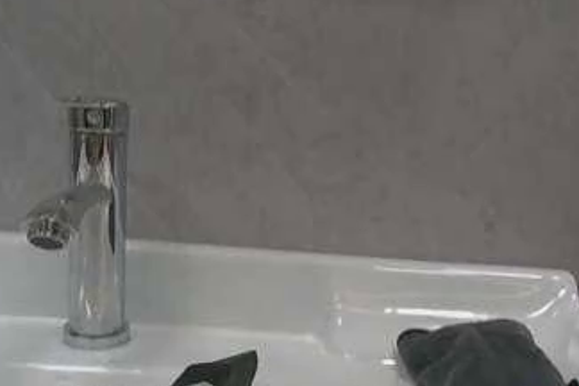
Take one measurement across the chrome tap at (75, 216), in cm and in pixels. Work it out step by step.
True size ≈ 19.0 cm
Edges: (75, 99), (77, 345)
Apparent size = sqrt((77 - 75)^2 + (345 - 99)^2) = 246 px
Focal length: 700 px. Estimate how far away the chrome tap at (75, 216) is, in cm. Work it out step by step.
Depth = focal length * true size / apparent size = 700 * 19.0 / 246 = 54.1 cm
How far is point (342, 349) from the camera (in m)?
0.583
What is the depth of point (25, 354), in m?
0.518
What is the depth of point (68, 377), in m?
0.502
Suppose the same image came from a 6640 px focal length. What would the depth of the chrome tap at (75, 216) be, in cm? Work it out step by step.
Depth = focal length * true size / apparent size = 6640 * 19.0 / 246 = 512.8 cm
